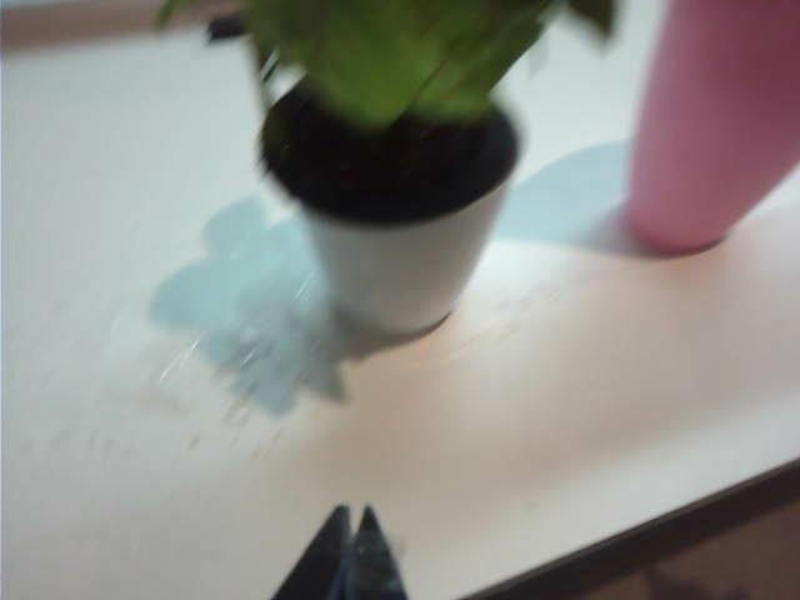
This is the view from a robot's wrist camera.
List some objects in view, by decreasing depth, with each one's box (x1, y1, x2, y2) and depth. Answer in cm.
pink vase: [626, 0, 800, 251]; 32.5 cm
potted green plant: [241, 0, 614, 332]; 28.9 cm

